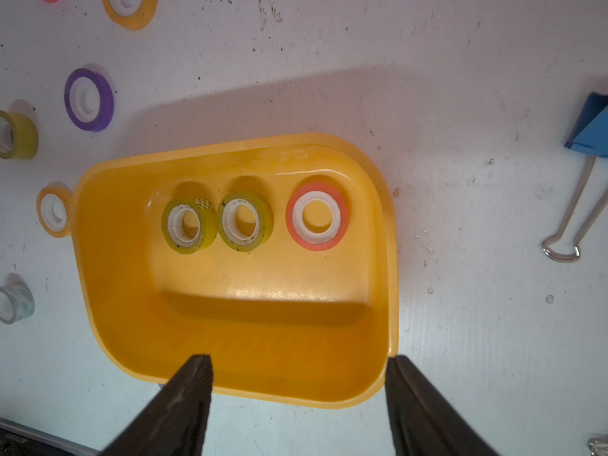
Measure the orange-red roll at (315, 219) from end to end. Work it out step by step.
Real size ~ 5.3 cm
Endpoints: (300, 245), (335, 187)
Apparent size = sqrt((335 - 300)**2 + (245 - 187)**2) = 68 px
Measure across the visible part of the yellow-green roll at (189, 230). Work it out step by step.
Real size ~ 4.6 cm
Endpoints: (187, 198), (191, 253)
Apparent size = sqrt((191 - 187)**2 + (253 - 198)**2) = 55 px
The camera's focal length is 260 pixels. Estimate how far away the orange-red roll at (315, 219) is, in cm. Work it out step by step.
Distance = focal length * real size / apparent size = 260 * 5.3 / 68 = 20.3 cm
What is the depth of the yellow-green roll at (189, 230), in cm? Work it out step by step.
Distance = focal length * real size / apparent size = 260 * 4.6 / 55 = 21.7 cm
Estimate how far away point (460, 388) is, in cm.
21.3
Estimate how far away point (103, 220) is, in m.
0.23
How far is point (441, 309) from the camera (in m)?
0.21
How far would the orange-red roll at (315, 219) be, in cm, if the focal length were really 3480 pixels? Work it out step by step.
Distance = focal length * real size / apparent size = 3480 * 5.3 / 68 = 271.2 cm
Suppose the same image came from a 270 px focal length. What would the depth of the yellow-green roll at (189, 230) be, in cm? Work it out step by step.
Distance = focal length * real size / apparent size = 270 * 4.6 / 55 = 22.6 cm
